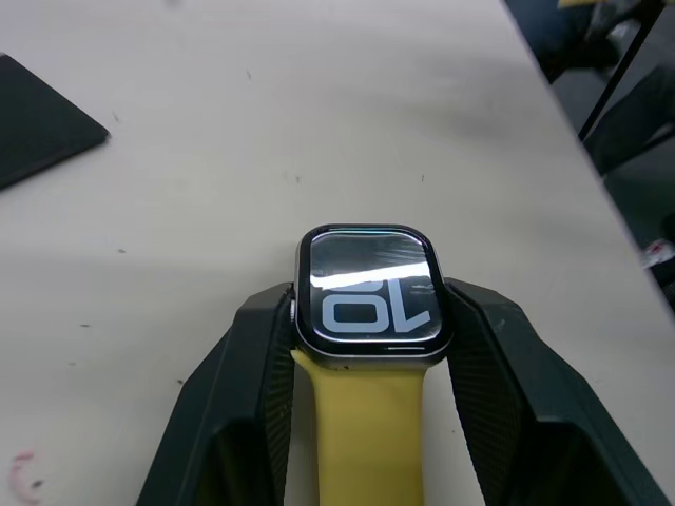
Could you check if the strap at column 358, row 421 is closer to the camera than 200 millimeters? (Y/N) Y
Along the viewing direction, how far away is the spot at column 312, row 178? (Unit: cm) About 16.4 centimeters
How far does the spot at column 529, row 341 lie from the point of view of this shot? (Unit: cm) About 6.8 centimeters
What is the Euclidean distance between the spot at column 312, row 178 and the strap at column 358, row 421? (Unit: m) About 0.103 meters
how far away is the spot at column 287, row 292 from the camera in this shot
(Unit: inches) About 3.8 inches
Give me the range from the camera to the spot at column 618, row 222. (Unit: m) About 0.194 meters
